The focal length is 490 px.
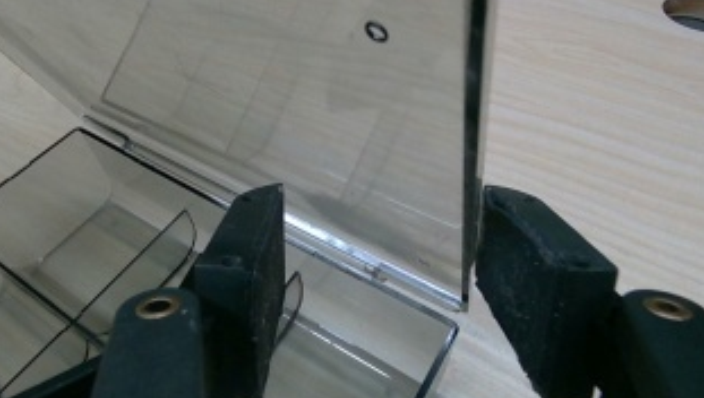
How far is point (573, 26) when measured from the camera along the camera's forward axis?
31.9cm

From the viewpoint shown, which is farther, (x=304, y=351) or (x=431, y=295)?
(x=304, y=351)

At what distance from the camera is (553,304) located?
0.252ft

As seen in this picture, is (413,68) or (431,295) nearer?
(413,68)

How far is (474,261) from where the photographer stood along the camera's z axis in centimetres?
11.1

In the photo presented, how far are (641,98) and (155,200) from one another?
259 millimetres

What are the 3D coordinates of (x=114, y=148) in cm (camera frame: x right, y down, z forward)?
(-10.0, -2.1, 20.3)

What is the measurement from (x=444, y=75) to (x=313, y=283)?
0.13 m

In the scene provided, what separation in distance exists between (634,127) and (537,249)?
21.7 centimetres

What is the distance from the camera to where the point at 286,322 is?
197mm

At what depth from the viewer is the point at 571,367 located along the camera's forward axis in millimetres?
79

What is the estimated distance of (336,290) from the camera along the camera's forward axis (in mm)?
176

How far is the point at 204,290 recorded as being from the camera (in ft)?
0.24

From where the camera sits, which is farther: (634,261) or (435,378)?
(634,261)

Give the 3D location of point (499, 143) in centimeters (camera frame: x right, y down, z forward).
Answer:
(7.6, -2.9, 25.6)

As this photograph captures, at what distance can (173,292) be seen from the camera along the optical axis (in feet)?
0.24

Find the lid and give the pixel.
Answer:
(295, 91)

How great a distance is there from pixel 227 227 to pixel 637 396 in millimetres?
67
